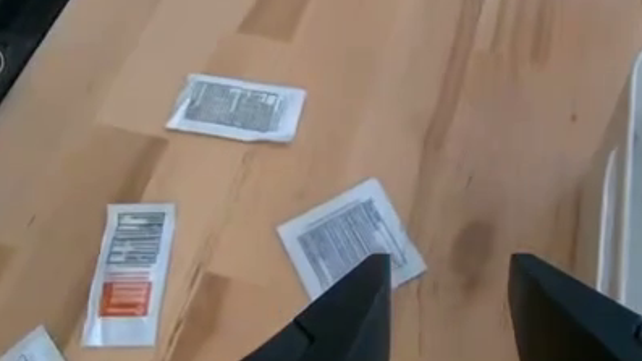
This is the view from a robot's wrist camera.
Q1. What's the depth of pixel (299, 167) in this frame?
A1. 254mm

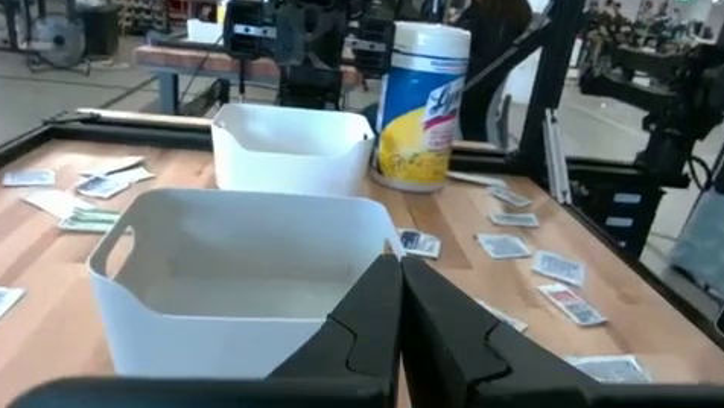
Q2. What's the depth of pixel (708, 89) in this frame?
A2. 773mm

